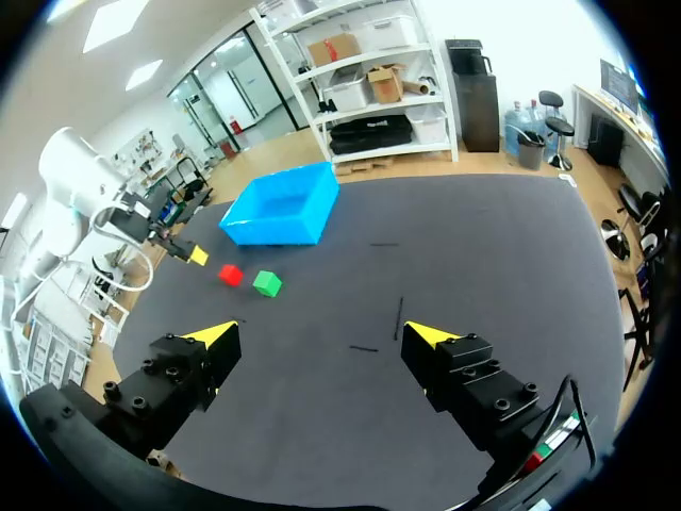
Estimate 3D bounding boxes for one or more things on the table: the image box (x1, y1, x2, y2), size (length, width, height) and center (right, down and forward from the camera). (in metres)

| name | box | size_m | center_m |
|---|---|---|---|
| green cube | [253, 270, 282, 298] | [0.036, 0.035, 0.028] | [-0.118, 0.050, 0.358] |

